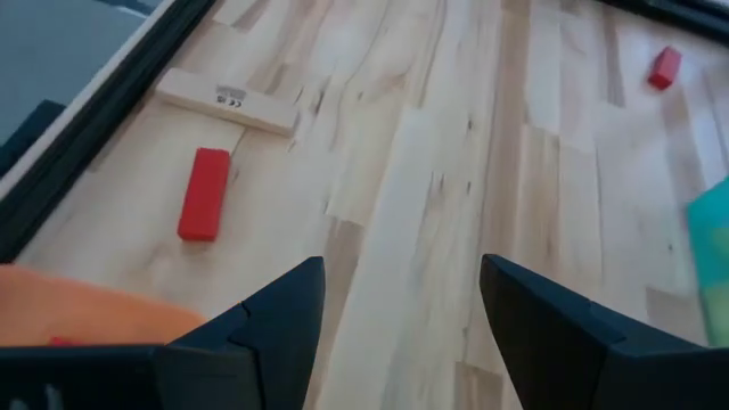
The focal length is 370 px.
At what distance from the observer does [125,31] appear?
1.45 meters

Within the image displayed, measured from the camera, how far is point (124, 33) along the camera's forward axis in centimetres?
143.9

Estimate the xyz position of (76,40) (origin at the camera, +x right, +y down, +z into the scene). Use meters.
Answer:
(-1.104, -0.638, 1.383)

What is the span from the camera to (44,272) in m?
0.25

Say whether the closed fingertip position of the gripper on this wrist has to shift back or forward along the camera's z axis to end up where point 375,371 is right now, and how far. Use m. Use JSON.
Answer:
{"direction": "forward", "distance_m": 0.154}

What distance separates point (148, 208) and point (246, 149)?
9.1 centimetres

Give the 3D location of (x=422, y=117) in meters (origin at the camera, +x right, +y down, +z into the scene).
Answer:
(0.055, -0.094, 0.379)

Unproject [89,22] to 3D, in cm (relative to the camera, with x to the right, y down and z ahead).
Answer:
(-109.7, -73.4, 143.6)

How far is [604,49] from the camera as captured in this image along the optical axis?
1.630 feet

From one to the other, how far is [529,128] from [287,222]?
28.1 centimetres

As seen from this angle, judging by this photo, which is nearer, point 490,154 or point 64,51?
point 490,154

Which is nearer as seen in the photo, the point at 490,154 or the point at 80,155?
the point at 80,155

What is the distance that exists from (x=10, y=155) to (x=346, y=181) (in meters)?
0.56

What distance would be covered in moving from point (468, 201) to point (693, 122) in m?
0.35

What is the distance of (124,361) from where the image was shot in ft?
0.12

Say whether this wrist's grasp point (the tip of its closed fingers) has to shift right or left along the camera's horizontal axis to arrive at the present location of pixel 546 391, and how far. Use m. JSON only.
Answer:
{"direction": "right", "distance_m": 0.026}

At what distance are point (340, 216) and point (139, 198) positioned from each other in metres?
0.16

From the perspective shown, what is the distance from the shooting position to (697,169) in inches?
16.72

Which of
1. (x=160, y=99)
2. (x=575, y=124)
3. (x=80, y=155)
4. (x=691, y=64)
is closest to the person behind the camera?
(x=80, y=155)

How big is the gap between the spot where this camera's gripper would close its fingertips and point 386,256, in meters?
0.20

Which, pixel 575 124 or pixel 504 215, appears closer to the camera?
pixel 504 215

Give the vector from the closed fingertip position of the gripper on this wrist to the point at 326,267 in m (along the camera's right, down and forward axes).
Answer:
(-0.043, 0.027, 0.181)

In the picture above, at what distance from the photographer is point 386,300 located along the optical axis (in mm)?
288

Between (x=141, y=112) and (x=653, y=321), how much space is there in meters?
0.49

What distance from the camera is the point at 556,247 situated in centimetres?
34.0

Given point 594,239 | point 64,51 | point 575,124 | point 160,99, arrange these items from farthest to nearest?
point 64,51 > point 575,124 > point 594,239 > point 160,99

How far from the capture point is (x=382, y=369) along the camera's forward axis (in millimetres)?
265
